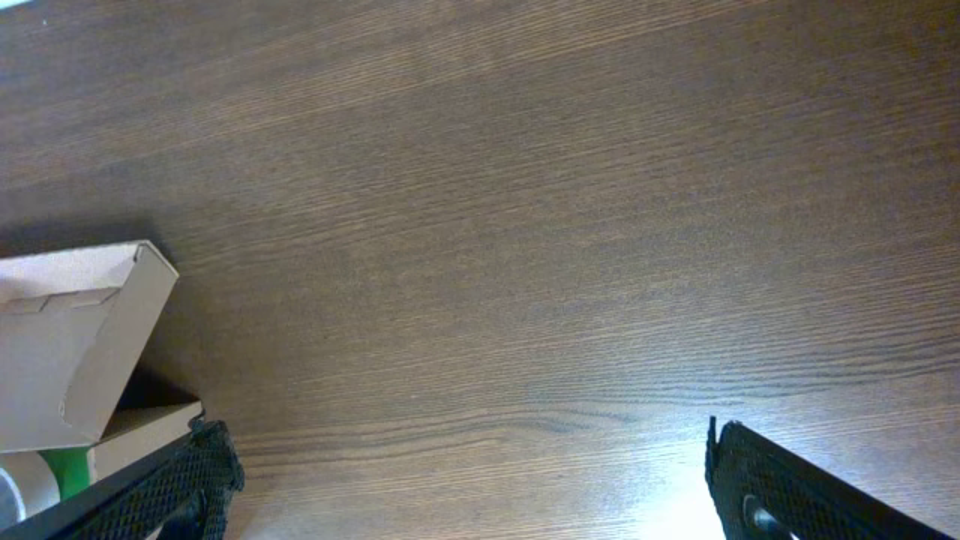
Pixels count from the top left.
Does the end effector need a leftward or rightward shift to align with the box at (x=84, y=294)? Left, judging by the image.
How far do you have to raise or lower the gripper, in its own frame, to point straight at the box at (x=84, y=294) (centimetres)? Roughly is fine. Move 11 cm down.
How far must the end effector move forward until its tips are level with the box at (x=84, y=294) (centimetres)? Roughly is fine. 26 cm.
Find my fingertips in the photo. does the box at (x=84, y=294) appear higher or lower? In the photo, the box at (x=84, y=294) appears higher than the fingertips.
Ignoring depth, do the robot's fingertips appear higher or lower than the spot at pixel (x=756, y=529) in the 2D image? In the 2D image, the robot's fingertips appear higher than the spot at pixel (x=756, y=529).
